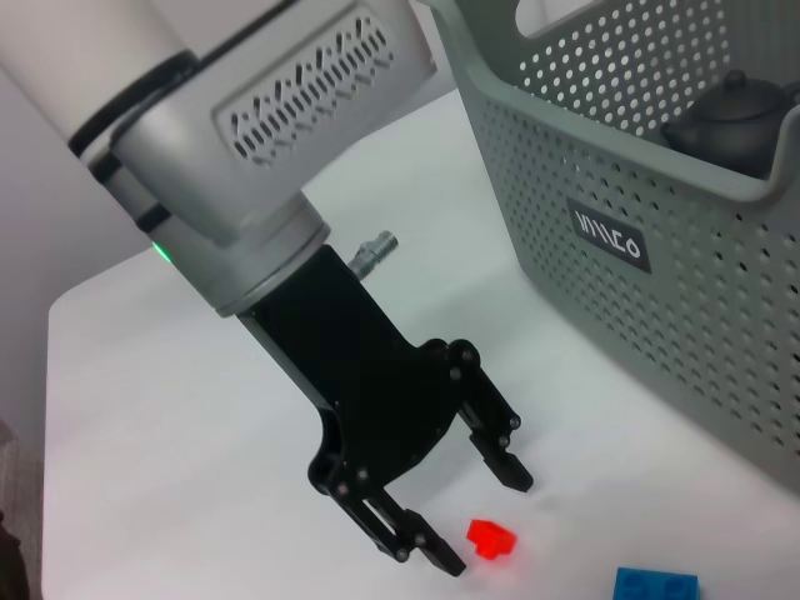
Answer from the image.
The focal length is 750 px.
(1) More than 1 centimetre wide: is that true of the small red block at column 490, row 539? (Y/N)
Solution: Y
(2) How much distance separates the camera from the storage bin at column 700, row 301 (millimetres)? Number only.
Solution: 289
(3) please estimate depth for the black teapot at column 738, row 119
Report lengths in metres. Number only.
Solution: 0.468
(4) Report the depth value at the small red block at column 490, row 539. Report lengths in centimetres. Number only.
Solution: 34.7
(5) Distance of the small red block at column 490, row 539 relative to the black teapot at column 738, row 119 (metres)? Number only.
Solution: 0.300
